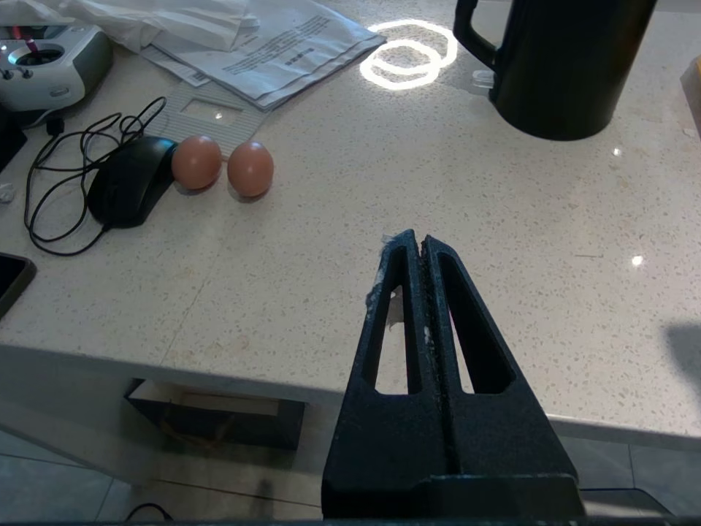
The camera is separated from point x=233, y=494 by 118.7 cm.
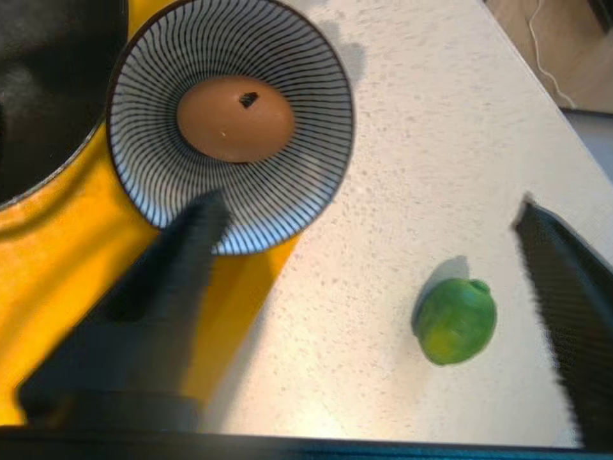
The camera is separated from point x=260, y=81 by 19.9 cm.
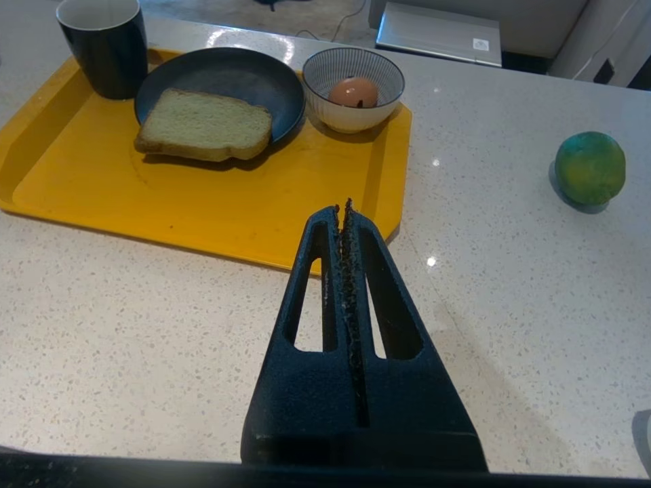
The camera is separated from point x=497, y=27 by 181.6 cm.
